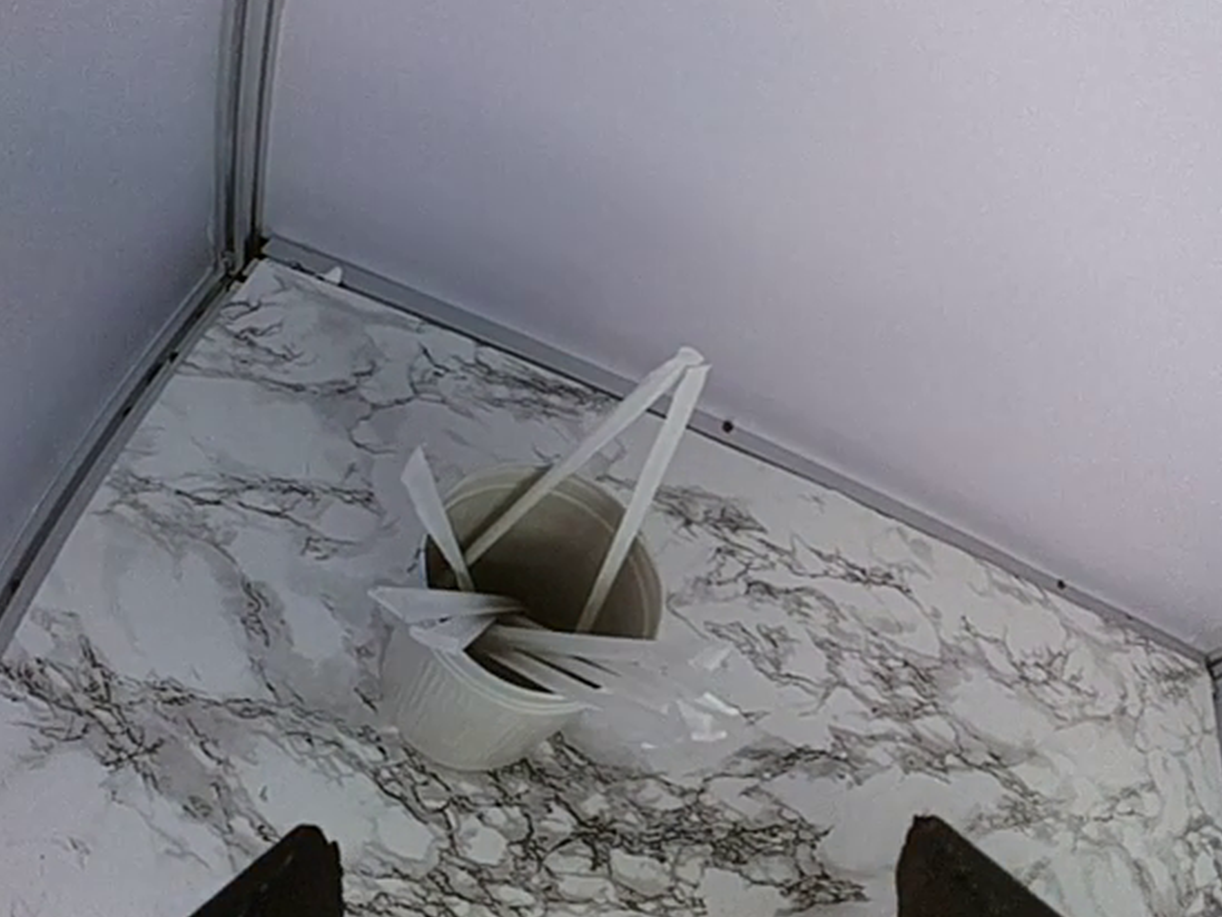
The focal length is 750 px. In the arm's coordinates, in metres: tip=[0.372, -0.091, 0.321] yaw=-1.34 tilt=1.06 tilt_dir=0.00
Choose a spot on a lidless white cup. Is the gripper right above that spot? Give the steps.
Lidless white cup: at (455, 706)
Going straight down, the gripper lands at: (398, 896)
Offset right in the picture: about 0.009 m
Offset up in the picture: about 0.081 m
Picture right, in the arm's axes = (cos(yaw), sin(yaw)) = (cos(-1.34), sin(-1.34)) = (0.229, -0.973)
Picture up, in the arm's axes = (-sin(yaw), cos(yaw)) = (0.973, 0.229)
Move = offset right * picture right + offset up * picture up = 0.009 * (0.229, -0.973) + 0.081 * (0.973, 0.229) = (0.081, 0.010) m
Goal = tip + move = (0.372, -0.091) + (0.081, 0.010) = (0.453, -0.081) m
Distance to move = sqrt(0.081^2 + 0.010^2) = 0.082 m
Lined up (within 0.02 m)? 0.082 >= 0.02, so no
